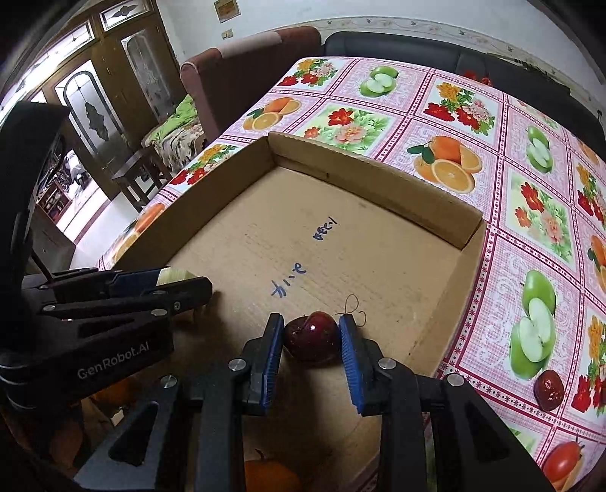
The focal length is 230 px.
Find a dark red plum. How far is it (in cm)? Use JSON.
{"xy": [311, 337], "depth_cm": 10.4}
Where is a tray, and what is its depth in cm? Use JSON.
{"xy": [379, 182], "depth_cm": 16.0}
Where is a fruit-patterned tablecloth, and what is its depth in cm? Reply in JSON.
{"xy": [455, 125], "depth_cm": 20.6}
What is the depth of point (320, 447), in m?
0.095
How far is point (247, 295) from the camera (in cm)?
15.0
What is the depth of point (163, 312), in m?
0.080
